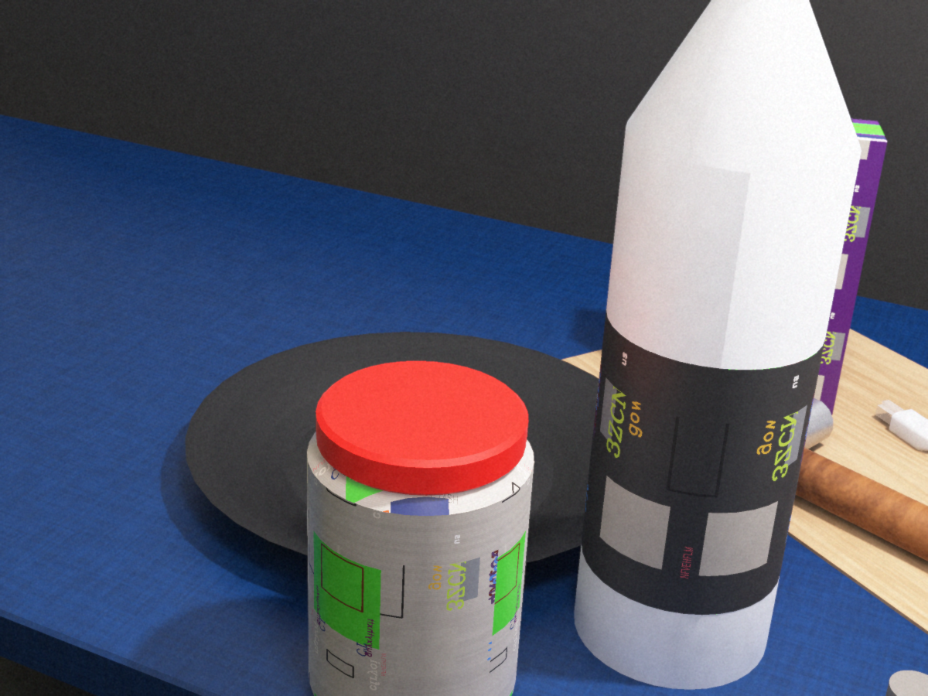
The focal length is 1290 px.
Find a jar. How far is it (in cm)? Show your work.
Pixel: (417, 533)
Edges: (308, 528), (527, 528)
Size in the image = 527 − 308 = 219 px
Actual size ≈ 8.4 cm
Depth = focal length × actual size ÷ size in the image = 1290 × 8.4 ÷ 219 = 49.5 cm
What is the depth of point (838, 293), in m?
0.74
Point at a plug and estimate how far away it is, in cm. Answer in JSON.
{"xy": [905, 424], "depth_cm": 74.9}
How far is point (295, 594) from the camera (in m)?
0.60
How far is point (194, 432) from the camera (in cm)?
68.1
